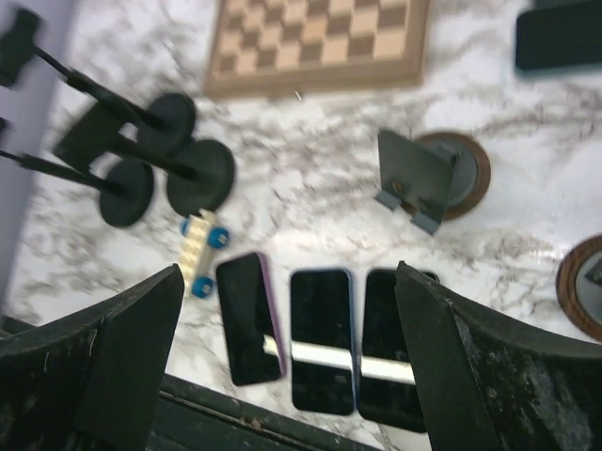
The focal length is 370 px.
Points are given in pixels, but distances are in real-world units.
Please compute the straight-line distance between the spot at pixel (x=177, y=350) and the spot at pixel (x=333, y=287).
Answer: 23.1 cm
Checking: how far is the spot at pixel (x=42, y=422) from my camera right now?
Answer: 7.1 cm
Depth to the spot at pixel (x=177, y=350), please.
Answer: 47.0 cm
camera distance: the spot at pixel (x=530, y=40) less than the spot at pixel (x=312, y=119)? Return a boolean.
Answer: true
